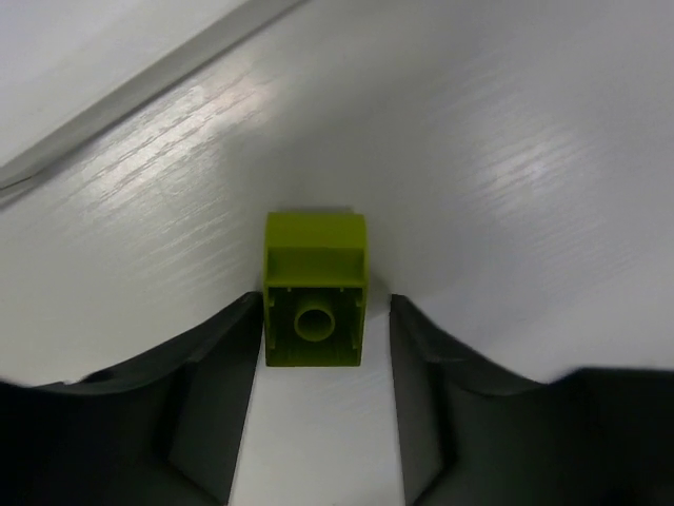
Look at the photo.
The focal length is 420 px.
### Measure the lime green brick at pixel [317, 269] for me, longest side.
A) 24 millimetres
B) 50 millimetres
B)

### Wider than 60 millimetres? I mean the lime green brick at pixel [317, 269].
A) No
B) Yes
A)

